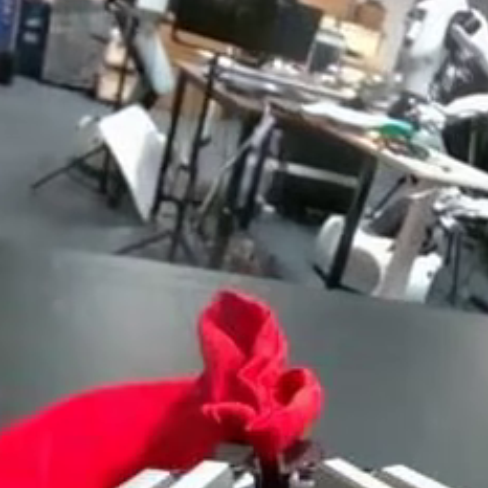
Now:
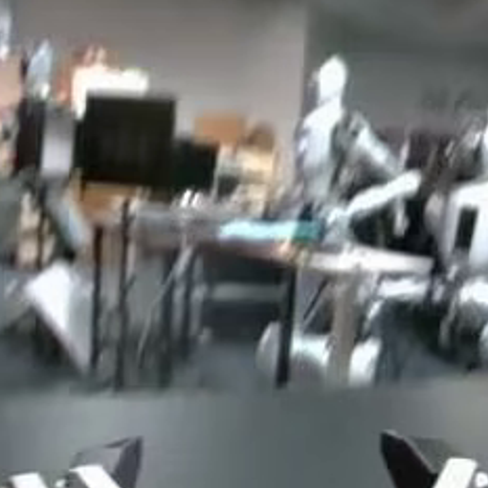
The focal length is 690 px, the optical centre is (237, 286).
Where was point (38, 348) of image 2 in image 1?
[102, 188]
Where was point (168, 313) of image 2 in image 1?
[237, 179]
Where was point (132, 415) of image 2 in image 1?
[182, 284]
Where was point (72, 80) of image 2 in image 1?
out of view
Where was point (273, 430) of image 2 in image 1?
[324, 337]
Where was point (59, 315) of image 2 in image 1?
[128, 159]
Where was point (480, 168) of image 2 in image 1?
out of view
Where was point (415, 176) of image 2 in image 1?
out of view
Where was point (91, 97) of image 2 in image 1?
out of view
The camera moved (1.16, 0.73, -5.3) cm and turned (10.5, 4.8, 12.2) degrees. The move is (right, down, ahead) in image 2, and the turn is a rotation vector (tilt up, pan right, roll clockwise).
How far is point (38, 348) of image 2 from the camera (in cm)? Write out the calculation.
In image 1: (102, 188)
Lens distortion: small
Corrected for the turn = (102, 188) rotated by (-10.5, -4.8, -12.2) degrees = (37, 351)
Parallax in y = 351 - 348 = 3 px, too small to triangulate
Estimated depth ≈ 363.1 cm
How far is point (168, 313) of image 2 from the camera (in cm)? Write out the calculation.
In image 1: (237, 179)
Lens distortion: small
Corrected for the turn = (237, 179) rotated by (-10.5, -4.8, -12.2) degrees = (171, 314)
Parallax in x = 171 - 168 = 3 px, too small to triangulate
Estimated depth ≈ 244.1 cm
